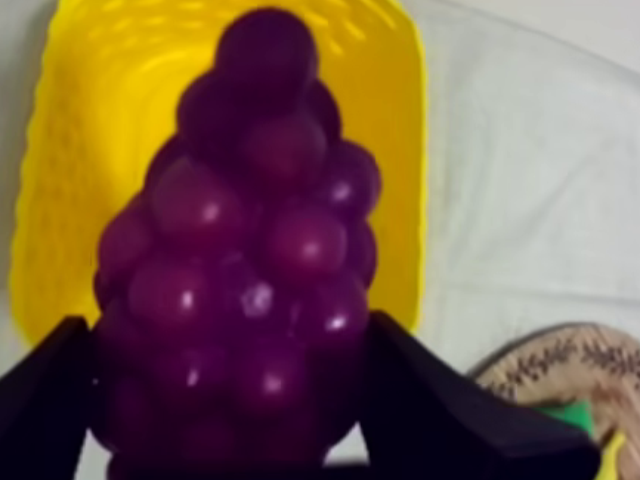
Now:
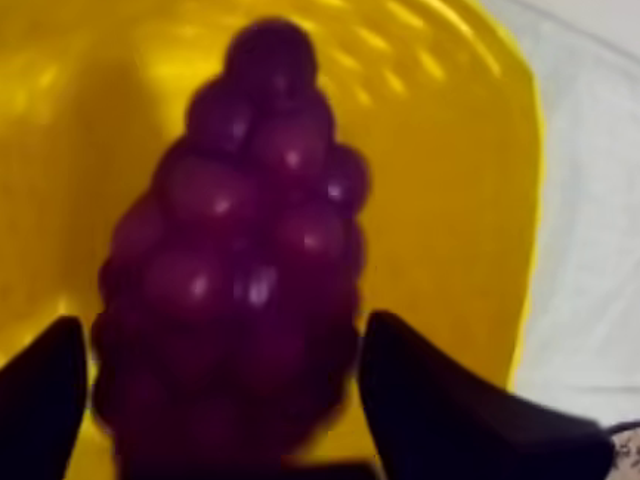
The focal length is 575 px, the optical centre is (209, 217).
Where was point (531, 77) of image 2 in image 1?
[413, 24]
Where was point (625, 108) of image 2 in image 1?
[533, 71]
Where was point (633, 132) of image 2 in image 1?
[541, 88]
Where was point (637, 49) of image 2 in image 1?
[541, 26]
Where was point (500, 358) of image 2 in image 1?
[413, 199]
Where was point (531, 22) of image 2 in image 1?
[447, 12]
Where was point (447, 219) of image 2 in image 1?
[374, 128]
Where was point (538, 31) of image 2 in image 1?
[453, 18]
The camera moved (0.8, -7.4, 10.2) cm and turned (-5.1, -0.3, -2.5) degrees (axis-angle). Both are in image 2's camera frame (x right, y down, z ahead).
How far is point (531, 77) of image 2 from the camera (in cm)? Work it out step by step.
In image 1: (413, 24)
Lens distortion: too large to triangulate
Depth by eye ≈ 15.9 cm
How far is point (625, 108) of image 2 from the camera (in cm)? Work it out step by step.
In image 1: (533, 71)
Lens distortion: too large to triangulate
Depth by eye ≈ 28.6 cm
